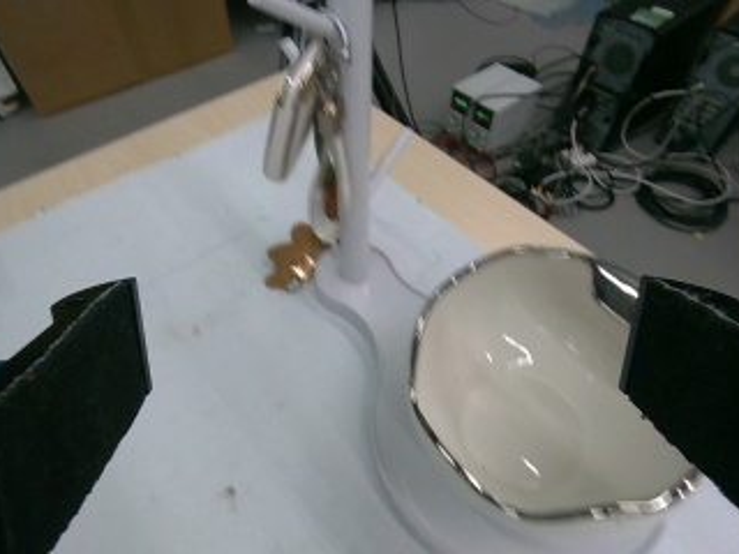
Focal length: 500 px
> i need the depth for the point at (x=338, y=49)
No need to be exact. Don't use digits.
nine inches
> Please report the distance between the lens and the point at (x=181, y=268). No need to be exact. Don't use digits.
fifteen inches
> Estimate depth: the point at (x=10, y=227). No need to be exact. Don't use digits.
sixteen inches
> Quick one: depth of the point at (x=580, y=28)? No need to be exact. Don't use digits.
seventy-eight inches
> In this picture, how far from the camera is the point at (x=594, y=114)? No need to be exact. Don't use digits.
fifty-seven inches
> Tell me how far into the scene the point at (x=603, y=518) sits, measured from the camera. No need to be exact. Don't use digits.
eight inches
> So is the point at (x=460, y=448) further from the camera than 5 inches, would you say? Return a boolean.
true
